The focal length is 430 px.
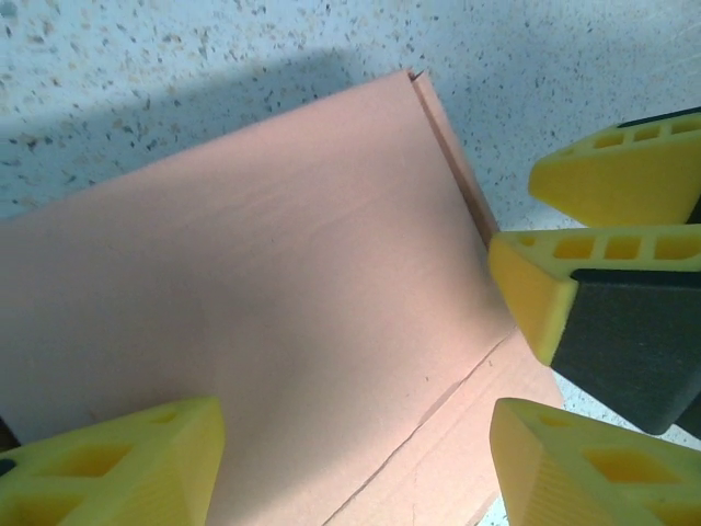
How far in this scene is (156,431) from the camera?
2.88 inches

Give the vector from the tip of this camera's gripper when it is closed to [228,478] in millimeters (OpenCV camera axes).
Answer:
(-30, 16, 6)

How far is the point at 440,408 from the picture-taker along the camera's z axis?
135 millimetres

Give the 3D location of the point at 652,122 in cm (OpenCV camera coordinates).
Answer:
(11.2, -5.2, 15.7)

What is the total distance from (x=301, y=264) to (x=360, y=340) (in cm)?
2.8

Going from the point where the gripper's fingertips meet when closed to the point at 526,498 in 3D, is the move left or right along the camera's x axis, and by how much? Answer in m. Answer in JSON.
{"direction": "right", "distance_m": 0.030}

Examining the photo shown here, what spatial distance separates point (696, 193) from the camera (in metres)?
0.147

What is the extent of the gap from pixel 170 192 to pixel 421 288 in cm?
7.8

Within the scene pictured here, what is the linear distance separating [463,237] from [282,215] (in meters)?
0.068

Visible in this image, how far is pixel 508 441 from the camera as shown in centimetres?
8.3

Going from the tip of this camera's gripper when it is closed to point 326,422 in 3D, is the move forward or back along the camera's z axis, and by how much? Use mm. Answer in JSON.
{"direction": "forward", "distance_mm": 21}

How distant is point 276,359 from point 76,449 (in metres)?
0.048

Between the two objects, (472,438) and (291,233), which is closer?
(291,233)

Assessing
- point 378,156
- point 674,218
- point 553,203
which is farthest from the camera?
point 553,203

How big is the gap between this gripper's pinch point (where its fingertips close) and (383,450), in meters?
0.036

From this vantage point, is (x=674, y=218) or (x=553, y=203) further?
(x=553, y=203)

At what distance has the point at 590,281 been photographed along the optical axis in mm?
104

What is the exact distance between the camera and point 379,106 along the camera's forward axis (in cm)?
13.5

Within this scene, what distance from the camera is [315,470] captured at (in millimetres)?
112

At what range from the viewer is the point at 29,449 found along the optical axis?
67 millimetres

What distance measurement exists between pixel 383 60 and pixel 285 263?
0.127m

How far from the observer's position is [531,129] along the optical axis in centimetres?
24.7

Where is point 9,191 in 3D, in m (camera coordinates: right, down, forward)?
(-0.095, -0.020, 0.118)

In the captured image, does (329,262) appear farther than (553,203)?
No

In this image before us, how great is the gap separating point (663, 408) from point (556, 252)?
0.161ft

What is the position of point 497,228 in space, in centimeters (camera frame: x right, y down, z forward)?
(5.4, -1.2, 15.5)

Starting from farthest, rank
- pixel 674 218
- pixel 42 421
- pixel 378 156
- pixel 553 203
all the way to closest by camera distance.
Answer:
pixel 553 203 → pixel 674 218 → pixel 378 156 → pixel 42 421
